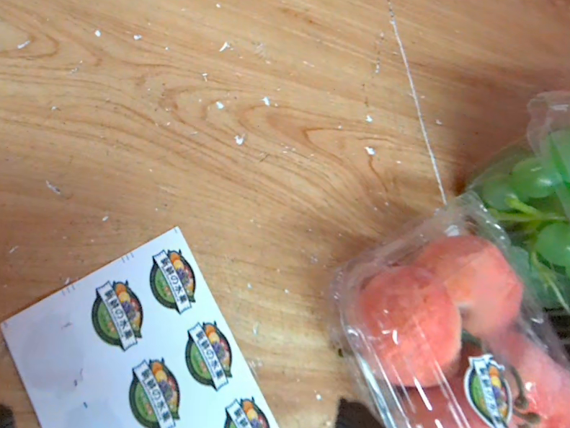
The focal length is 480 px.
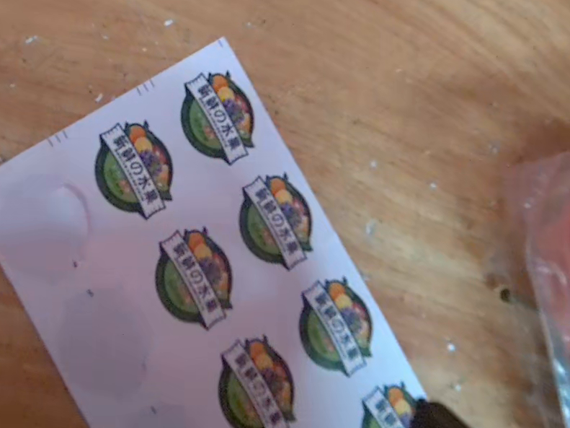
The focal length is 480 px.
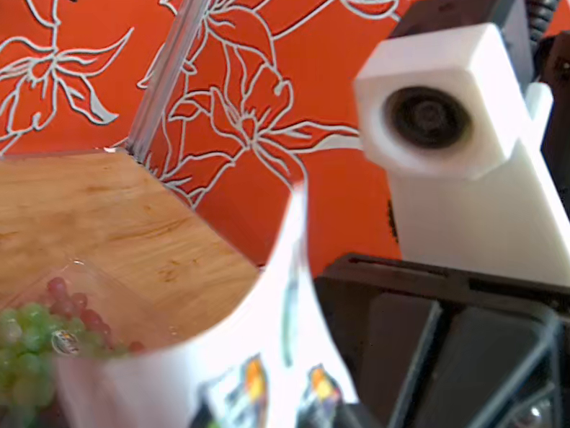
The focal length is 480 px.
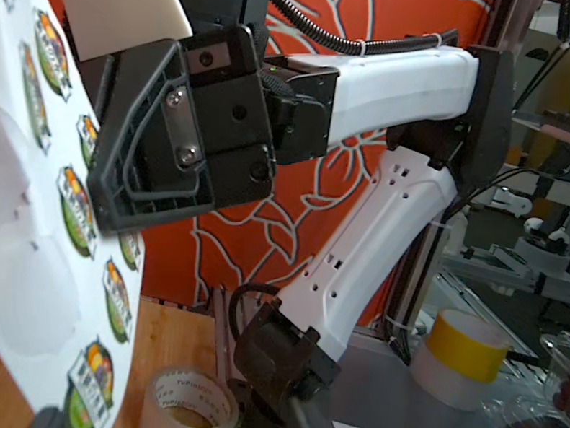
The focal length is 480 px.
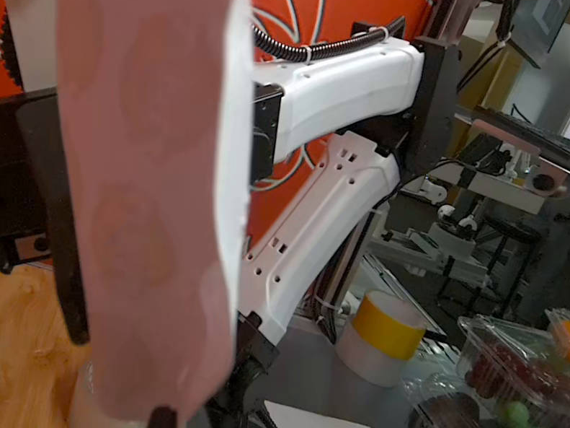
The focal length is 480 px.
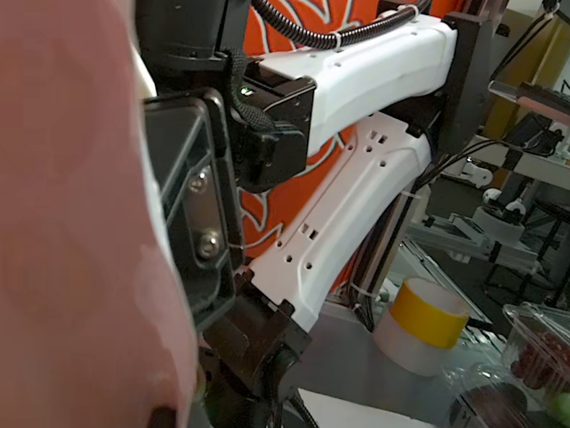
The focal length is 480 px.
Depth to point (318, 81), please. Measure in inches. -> 12.5 inches
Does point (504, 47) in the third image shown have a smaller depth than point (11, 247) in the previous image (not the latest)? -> yep
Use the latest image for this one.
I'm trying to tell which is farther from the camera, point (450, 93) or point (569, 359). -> point (569, 359)
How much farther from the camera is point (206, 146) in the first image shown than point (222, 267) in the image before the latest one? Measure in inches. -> 5.1 inches
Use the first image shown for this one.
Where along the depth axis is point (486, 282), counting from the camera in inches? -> 8.9 inches
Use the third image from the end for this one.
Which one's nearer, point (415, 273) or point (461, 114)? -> point (461, 114)
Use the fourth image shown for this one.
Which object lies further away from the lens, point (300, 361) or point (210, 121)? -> point (300, 361)
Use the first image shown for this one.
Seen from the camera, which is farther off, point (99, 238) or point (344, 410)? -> point (99, 238)
